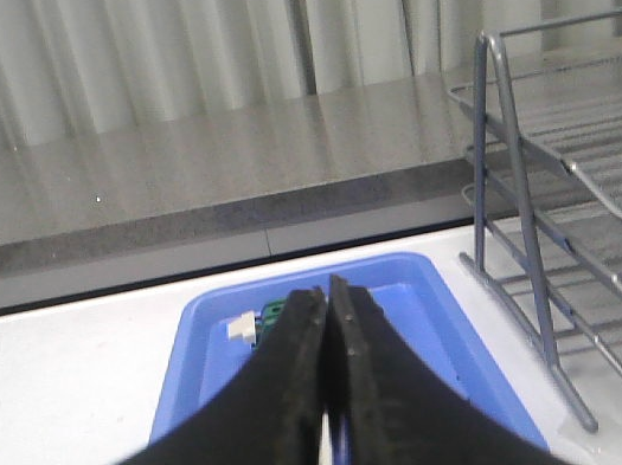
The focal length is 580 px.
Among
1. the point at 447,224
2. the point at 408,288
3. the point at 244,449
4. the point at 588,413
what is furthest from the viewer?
the point at 447,224

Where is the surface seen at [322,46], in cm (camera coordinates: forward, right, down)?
(125.2, 2.6, -40.8)

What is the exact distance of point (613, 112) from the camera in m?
0.545

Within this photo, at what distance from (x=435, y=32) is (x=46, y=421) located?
1.059m

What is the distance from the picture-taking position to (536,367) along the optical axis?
1.575 feet

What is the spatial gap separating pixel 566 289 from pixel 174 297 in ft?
1.421

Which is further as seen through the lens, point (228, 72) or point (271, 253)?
point (228, 72)

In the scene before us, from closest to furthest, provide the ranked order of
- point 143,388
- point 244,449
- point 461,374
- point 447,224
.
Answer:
point 244,449
point 461,374
point 143,388
point 447,224

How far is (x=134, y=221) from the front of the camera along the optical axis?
0.704 m

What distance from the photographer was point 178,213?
2.309 ft

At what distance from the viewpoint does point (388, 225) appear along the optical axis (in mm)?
738

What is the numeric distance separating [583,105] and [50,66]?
1.098 m

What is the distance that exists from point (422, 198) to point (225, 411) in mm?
665

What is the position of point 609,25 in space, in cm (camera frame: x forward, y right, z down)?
(125.2, 66.1, -45.9)

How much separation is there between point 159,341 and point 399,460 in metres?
0.593

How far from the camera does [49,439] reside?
51.7 cm

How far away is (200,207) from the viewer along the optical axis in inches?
27.66

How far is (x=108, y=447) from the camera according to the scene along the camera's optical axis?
1.621ft

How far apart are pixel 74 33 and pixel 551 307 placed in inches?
43.13

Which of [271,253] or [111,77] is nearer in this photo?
[271,253]

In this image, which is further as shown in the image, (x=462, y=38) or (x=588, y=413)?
(x=462, y=38)

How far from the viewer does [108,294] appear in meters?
0.752

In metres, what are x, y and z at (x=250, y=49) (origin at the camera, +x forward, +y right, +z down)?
(1.270, -0.134, -0.407)
